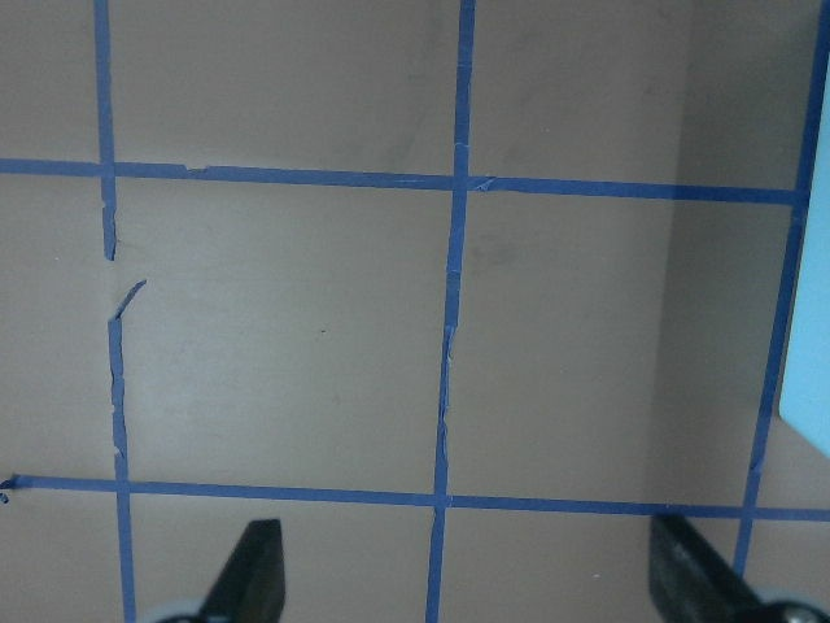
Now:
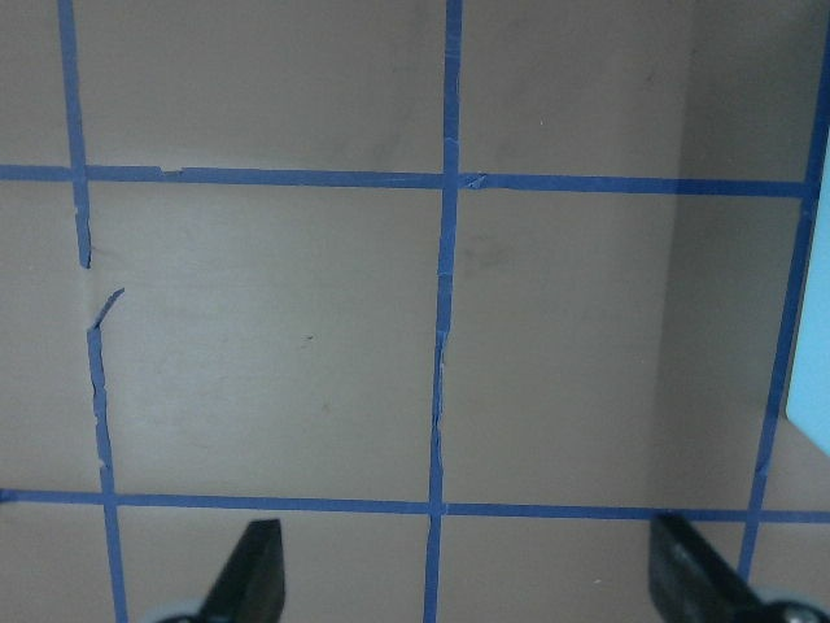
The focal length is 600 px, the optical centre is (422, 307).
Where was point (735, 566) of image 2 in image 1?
[732, 564]
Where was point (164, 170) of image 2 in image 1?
[188, 168]
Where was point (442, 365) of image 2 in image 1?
[449, 360]
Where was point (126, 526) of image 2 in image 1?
[138, 514]
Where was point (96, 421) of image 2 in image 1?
[113, 409]
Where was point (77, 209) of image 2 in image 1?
[104, 203]
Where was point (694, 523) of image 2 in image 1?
[692, 521]
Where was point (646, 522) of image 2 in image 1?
[646, 519]
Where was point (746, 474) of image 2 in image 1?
[741, 471]
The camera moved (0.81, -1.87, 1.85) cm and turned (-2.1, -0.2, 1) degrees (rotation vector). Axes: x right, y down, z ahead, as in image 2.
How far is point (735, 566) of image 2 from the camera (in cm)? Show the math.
Match in image 1: (732, 564)
Lens distortion: small
Without the rotation = (732, 564) rotated by (2.1, 0.2, -1) degrees = (734, 533)
Disparity in y = 533 − 566 = -33 px
Pixels from centre = 533 − 307 = 226 px
Depth = (focal length × move down − pixels from centre × move ahead) ÷ disparity = (600 × (-1.87) − 226 × 1.85) ÷ (-33) = (-1122 − 418.1) ÷ (-33) = -1540.1 ÷ (-33) = 46.7 cm
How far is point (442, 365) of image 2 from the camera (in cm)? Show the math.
Match in image 1: (449, 360)
Lens distortion: small
Without the rotation = (449, 360) rotated by (2.1, 0.2, -1) degrees = (452, 337)
Disparity in y = 337 − 365 = -28 px
Pixels from centre = 337 − 307 = 30 px
Depth = (focal length × move down − pixels from centre × move ahead) ÷ disparity = (600 × (-1.87) − 30 × 1.85) ÷ (-28) = (-1122 − 55.5) ÷ (-28) = -1177.5 ÷ (-28) = 42.1 cm
